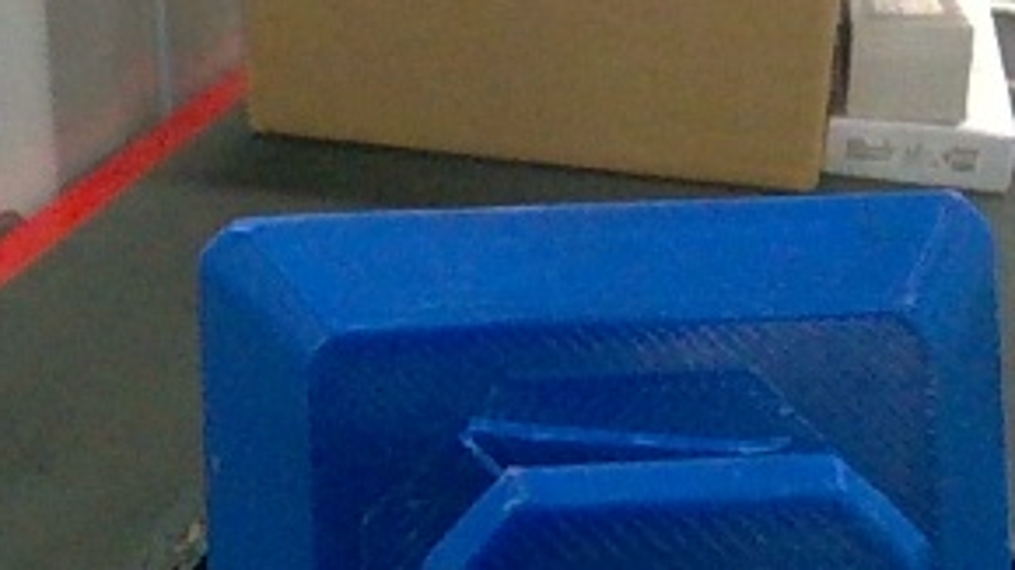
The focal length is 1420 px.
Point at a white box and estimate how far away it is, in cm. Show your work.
Location: (908, 29)
Opposite edges: (848, 36), (971, 36)
Apparent size = 971 − 848 = 123 px
Real size ≈ 9.1 cm
Distance = focal length × real size ÷ apparent size = 1420 × 9.1 ÷ 123 = 105.1 cm
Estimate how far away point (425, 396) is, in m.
0.073
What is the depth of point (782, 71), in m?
1.057
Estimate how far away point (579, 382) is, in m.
0.074
